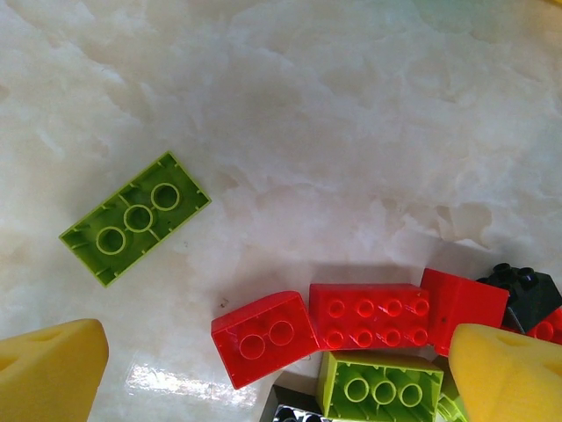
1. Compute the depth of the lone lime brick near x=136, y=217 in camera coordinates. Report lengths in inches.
It's roughly 6.4 inches from the lens.
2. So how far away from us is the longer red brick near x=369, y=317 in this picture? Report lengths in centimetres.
Depth: 18.2 centimetres.
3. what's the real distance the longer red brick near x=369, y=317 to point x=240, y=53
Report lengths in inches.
I'd say 6.3 inches.
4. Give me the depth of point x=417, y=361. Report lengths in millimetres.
That's 197 millimetres.
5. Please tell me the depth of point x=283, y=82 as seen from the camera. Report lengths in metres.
Depth: 0.194 metres.
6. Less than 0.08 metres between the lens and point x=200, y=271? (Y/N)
N
